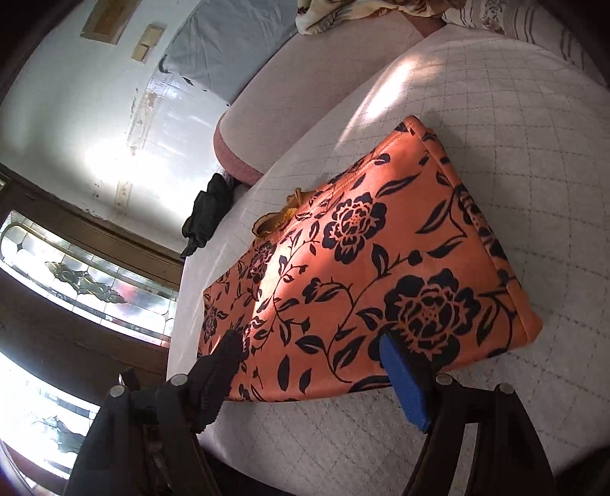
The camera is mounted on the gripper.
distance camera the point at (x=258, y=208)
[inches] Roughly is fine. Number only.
20
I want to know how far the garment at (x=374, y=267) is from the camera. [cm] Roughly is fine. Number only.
18
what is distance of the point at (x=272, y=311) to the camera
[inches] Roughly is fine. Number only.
10
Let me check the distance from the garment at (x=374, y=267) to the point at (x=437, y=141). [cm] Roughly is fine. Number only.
14
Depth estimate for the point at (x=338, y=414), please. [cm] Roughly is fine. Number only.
17
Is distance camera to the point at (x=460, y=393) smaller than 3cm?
no
